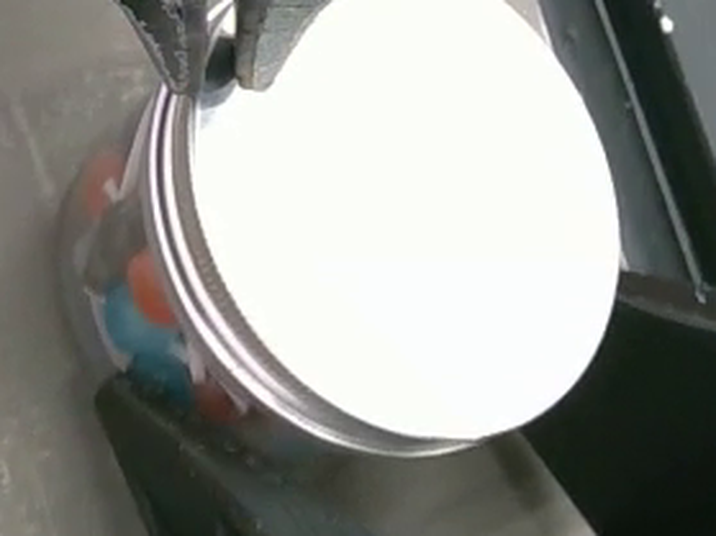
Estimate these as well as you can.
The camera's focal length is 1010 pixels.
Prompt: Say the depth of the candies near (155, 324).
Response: about 6.6 inches

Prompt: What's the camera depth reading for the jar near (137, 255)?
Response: about 6.5 inches

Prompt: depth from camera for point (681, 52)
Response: about 11.6 inches

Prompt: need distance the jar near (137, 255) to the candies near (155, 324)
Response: about 0.5 inches

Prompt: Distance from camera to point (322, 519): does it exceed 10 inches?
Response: no

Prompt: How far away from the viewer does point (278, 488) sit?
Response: about 6.1 inches

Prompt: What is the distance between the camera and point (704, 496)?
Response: about 8.0 inches

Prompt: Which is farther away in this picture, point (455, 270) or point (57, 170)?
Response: point (57, 170)

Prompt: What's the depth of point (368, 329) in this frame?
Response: about 5.8 inches

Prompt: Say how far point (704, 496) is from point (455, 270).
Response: about 3.1 inches

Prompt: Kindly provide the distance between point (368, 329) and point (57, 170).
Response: about 3.5 inches

